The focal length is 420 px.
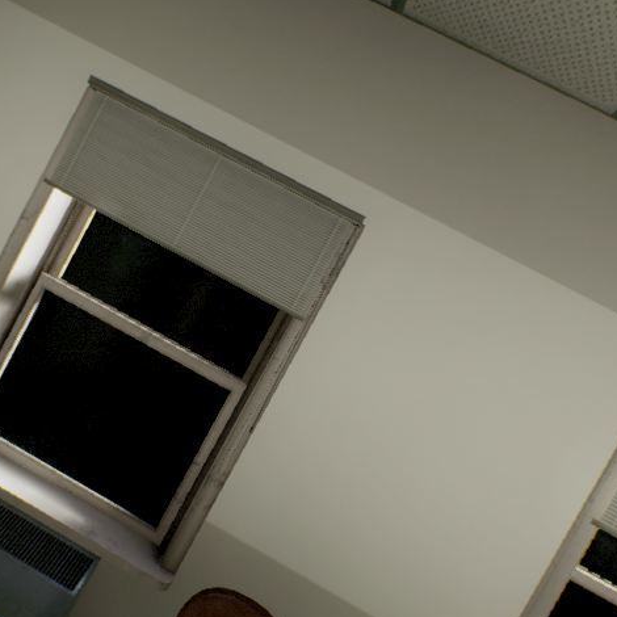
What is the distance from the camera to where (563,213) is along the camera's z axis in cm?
191

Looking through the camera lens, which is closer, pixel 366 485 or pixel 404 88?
pixel 366 485

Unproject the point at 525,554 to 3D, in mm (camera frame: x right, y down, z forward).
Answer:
(896, 1032, 1749)

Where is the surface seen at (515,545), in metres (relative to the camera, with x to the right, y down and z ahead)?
(0.85, 1.00, 1.75)

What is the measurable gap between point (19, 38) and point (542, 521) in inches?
122

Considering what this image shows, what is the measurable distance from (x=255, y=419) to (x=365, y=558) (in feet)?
2.48

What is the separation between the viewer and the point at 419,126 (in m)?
1.93

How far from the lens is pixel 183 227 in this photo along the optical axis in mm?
1799

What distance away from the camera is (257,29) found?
195 centimetres

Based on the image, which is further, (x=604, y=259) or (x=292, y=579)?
(x=604, y=259)

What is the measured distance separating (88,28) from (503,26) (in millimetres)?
1726

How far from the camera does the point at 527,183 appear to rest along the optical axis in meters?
1.92

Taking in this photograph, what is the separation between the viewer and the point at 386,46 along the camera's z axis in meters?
1.96

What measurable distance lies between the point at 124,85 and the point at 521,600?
2.79 metres

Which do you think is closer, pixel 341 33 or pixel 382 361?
pixel 382 361

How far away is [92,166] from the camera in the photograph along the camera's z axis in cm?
181

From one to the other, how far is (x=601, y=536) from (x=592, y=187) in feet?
5.03

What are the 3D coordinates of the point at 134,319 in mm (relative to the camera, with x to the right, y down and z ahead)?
(-841, 59, 1948)

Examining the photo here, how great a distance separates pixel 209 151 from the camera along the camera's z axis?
1840 millimetres

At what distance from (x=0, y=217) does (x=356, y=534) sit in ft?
6.90

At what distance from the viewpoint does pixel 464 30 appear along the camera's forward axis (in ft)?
6.20
